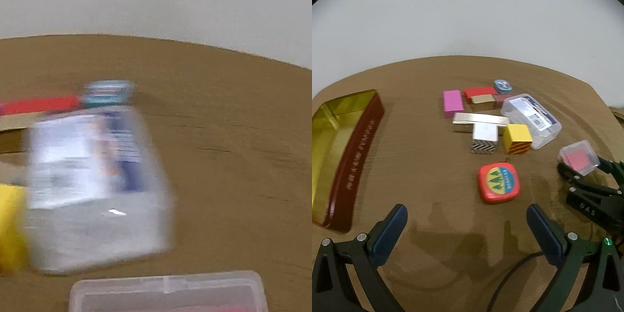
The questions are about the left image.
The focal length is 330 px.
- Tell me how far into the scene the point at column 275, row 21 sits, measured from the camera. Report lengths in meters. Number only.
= 0.348
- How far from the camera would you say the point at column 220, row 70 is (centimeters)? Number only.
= 29.8
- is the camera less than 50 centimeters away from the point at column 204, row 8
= yes
